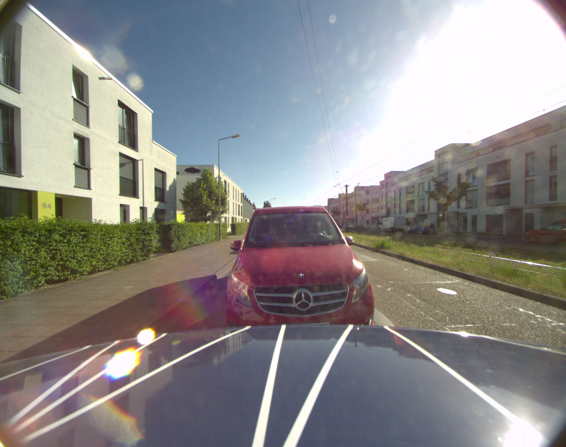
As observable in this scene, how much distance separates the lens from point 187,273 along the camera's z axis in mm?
6360

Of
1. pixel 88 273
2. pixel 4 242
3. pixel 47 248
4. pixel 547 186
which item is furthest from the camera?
pixel 547 186

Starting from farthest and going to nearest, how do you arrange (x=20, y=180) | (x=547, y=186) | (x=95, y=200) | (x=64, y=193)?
(x=547, y=186) → (x=95, y=200) → (x=64, y=193) → (x=20, y=180)

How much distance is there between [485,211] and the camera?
24.7 metres

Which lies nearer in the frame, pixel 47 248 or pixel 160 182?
pixel 47 248

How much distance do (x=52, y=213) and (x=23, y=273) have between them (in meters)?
5.30

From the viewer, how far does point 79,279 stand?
5.15 meters

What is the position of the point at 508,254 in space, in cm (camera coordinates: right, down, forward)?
(1071, 137, 948)

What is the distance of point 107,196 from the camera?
10.1m

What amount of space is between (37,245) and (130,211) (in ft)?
27.6

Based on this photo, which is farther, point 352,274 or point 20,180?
point 20,180

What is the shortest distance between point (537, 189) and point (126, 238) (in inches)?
1312

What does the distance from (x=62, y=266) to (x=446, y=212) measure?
35.0m

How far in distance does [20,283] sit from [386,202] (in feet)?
175

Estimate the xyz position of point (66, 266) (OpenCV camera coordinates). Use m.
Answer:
(-5.26, 0.99, 4.80)

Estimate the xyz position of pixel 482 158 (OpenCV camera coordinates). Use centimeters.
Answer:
(2499, -845, 2508)

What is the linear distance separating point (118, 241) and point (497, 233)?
3106 centimetres

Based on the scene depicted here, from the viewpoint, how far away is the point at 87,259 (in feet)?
17.4

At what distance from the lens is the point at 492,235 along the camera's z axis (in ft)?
68.7

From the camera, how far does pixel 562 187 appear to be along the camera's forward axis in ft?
59.0

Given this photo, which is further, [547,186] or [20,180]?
[547,186]

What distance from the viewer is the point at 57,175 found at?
7.83 m

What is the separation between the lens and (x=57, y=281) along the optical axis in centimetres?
467
